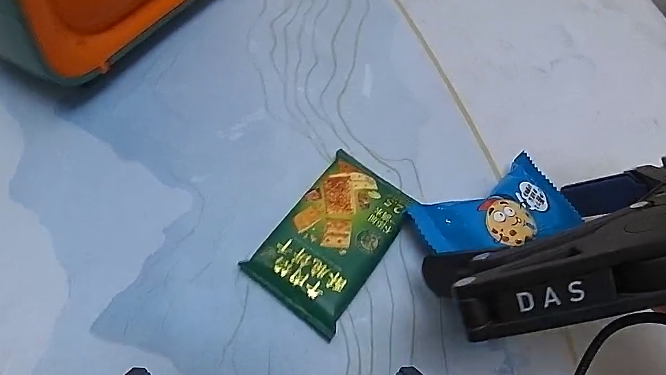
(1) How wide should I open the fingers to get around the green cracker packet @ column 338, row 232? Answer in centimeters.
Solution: roughly 4.7 centimeters
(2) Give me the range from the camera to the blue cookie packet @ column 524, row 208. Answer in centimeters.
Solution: Approximately 22.2 centimeters.
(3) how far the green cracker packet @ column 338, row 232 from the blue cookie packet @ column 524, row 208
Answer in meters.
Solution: approx 0.091 meters
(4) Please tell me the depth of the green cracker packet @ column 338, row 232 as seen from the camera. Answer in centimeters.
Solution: 23.7 centimeters, roughly.
